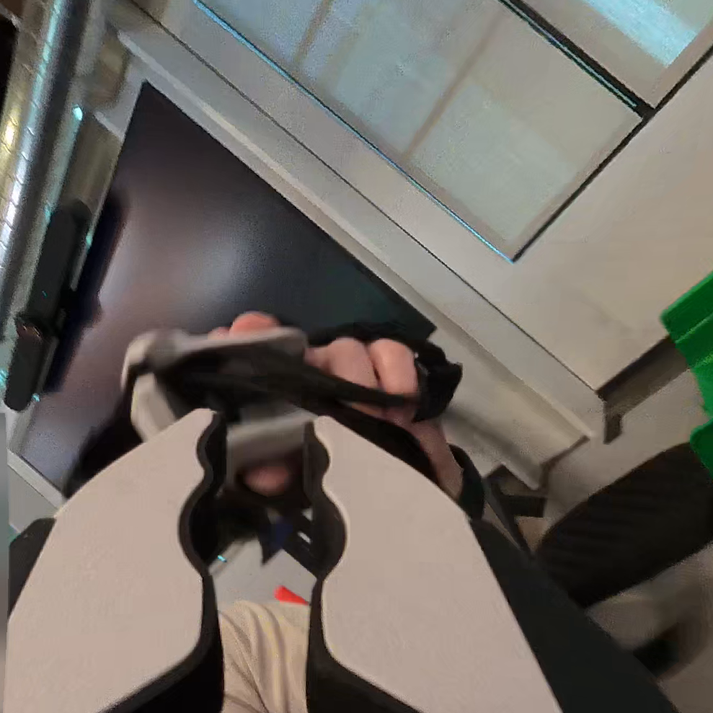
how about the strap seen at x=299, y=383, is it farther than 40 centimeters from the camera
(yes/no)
No.

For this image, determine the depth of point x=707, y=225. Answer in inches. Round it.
103 inches.

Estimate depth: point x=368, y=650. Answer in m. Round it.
0.07 meters.

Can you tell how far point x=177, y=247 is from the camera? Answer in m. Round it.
1.66 meters.

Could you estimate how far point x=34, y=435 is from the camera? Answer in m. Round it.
2.18 meters.

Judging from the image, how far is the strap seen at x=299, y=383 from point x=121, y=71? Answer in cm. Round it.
321 centimeters.

